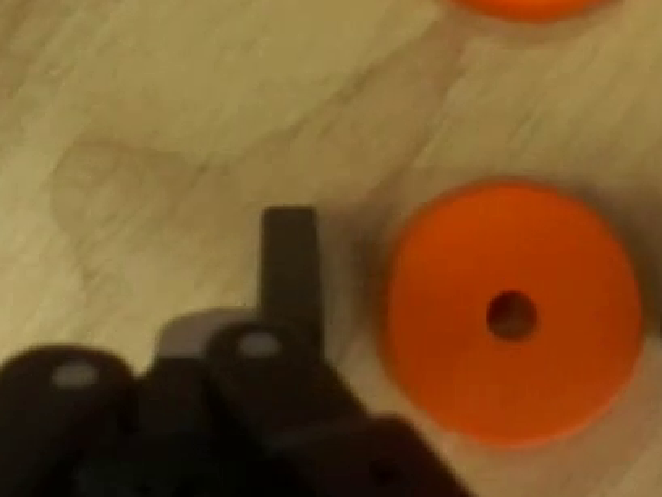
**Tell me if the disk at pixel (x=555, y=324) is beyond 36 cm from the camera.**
No.

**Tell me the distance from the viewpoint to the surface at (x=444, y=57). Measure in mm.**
172

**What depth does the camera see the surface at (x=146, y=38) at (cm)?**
17.1

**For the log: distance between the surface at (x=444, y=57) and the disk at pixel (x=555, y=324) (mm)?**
41

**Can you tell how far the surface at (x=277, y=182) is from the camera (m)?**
0.172

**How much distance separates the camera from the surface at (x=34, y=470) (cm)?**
10.3

